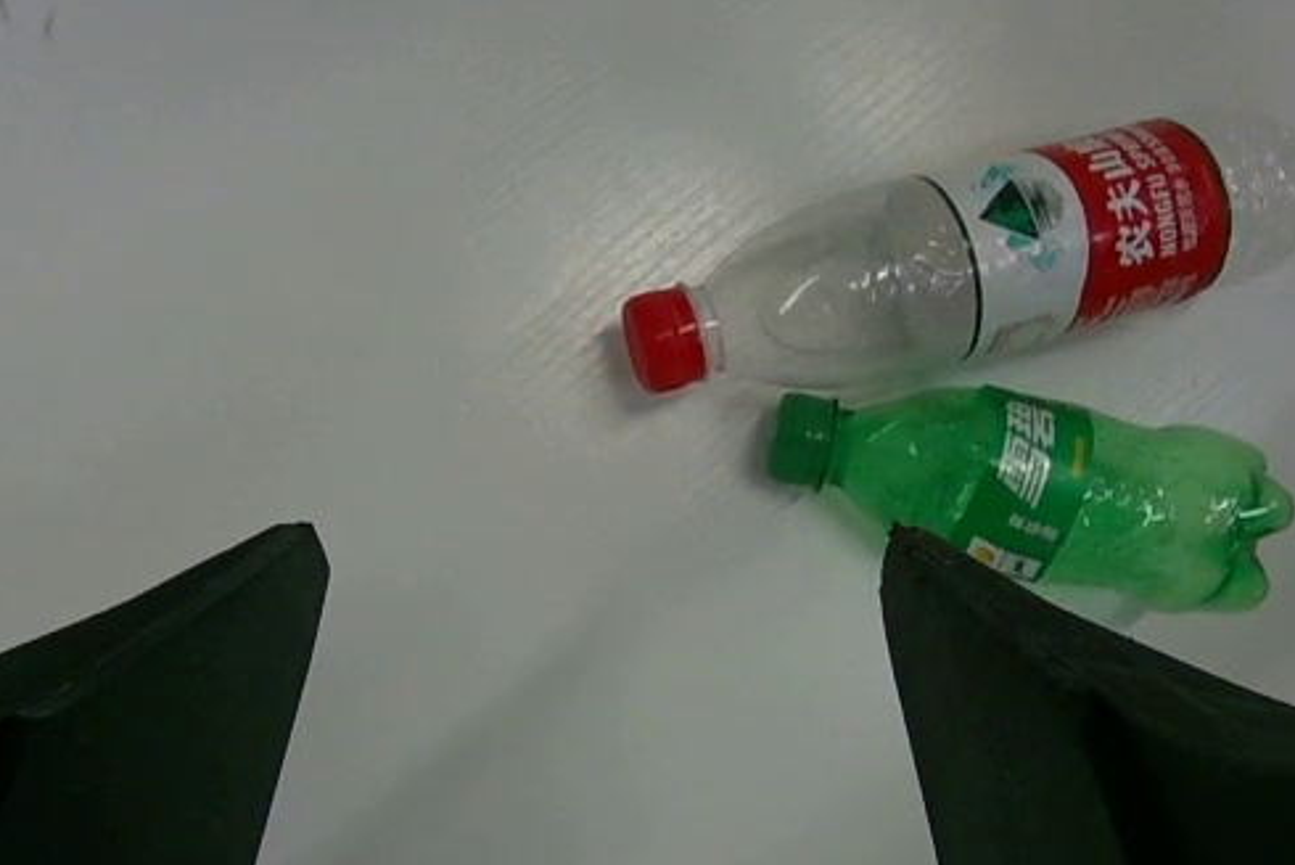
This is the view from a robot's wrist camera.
Prompt: Reading the scene left to right like a line of text, which comes first, the red cap near (662, 321) or the green bottle near (1055, 493)?
a: the red cap b: the green bottle
Response: a: the red cap

Prompt: Trimming the picture strip by strip from its bottom, does the green bottle near (1055, 493) survive longer than the red cap near (662, 321)?
a: yes b: no
Response: b: no

Prompt: Which way would a fan aimed from the red cap near (662, 321) at the green bottle near (1055, 493) push the air, left or right as seen by the camera?
a: left b: right
Response: b: right

